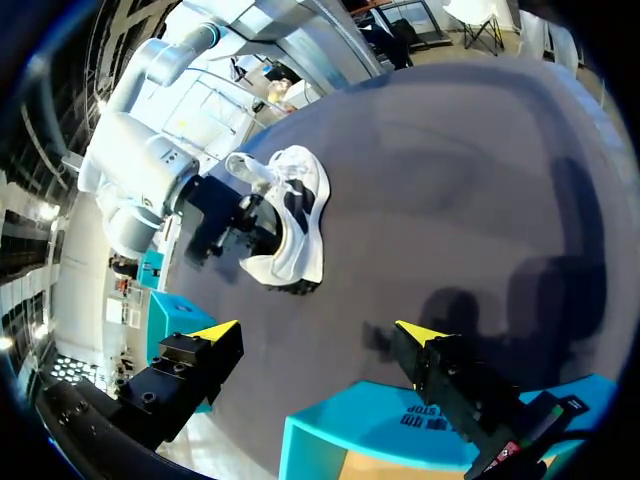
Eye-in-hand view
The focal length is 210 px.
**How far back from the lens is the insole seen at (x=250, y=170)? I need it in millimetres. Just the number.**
291

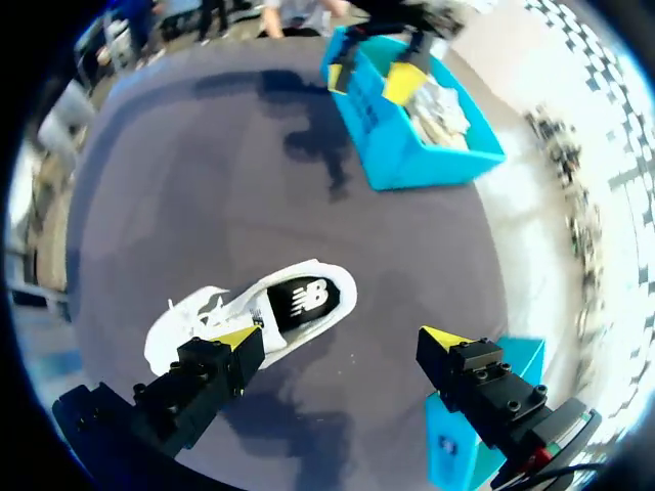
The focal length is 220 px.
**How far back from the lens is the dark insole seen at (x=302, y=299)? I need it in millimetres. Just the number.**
255

